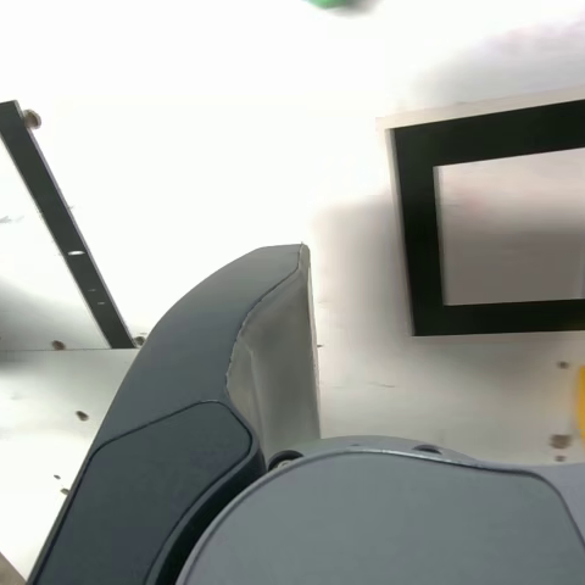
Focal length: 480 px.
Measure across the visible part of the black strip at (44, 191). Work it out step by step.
Actual size ≈ 14.9 cm
Edges: (0, 103), (122, 348)
Size in the image = √((122 − 0)² + (348 − 103)²) = 274 px
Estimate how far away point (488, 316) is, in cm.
23.2
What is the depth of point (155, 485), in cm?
6.5
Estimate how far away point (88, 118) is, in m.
0.222
